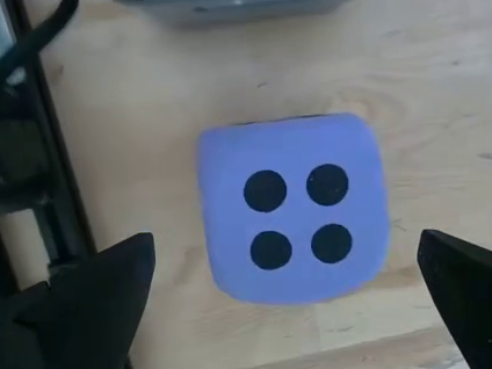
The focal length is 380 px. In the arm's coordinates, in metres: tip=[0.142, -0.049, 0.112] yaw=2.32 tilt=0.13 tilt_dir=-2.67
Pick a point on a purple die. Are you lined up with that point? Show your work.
Purple die: pixel (291, 210)
Spot straight below the gripper: (270, 200)
Error right in the image ≈ 0.009 m
Error up in the image ≈ -0.004 m
Image right, in the arm's axes = (cos(yaw), sin(yaw)) = (cos(2.32), sin(2.32)) = (-0.681, 0.732)
Image up, in the arm's axes = (-sin(yaw), cos(yaw)) = (-0.732, -0.681)
Move = error right × image right + error up × image up = 0.009 × (-0.681, 0.732) + (-0.004) × (-0.732, -0.681) = (-0.003, 0.009) m
New position = tip + move = (0.142, -0.049) + (-0.003, 0.009) = (0.139, -0.040) m
Distance to move = √((-0.003)² + 0.009²) = 0.009 m
Lined up (within 0.02 m)? 0.009 < 0.02, so yes
